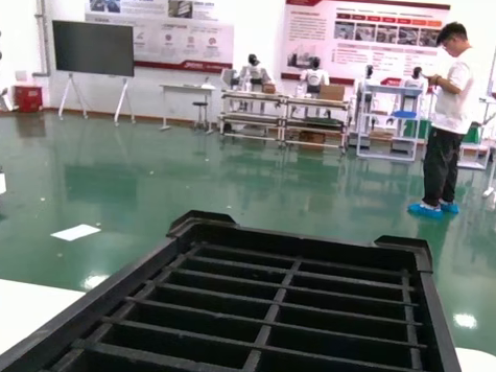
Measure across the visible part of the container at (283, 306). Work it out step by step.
Actual span: about 34.3 cm
Opposite edges: (31, 336), (450, 336)
Span in pixels = 450 - 31 = 419 px
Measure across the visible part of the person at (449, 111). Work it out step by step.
Actual span: about 159.6 cm
Opposite edges: (434, 216), (462, 24)
Span in pixels = sqrt((462 - 434)^2 + (216 - 24)^2) = 194 px
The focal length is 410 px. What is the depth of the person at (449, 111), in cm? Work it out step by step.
Depth = focal length * actual span / span in pixels = 410 * 159.6 / 194 = 337.3 cm
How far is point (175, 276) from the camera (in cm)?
48.1
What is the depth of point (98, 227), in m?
2.818
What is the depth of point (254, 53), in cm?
624.6
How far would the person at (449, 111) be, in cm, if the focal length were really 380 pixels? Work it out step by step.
Depth = focal length * actual span / span in pixels = 380 * 159.6 / 194 = 312.6 cm
